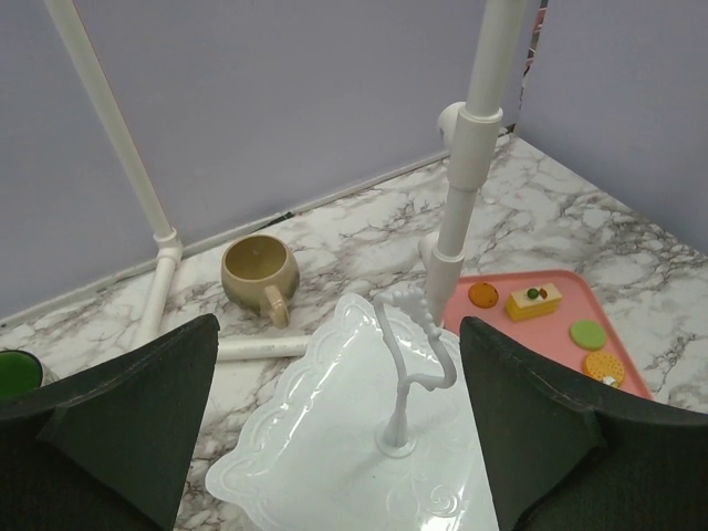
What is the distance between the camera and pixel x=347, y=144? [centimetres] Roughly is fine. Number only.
74

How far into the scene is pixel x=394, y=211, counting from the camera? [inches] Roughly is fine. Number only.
30

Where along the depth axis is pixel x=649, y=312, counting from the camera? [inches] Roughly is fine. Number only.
24

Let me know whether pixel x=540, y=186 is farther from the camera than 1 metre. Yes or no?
no

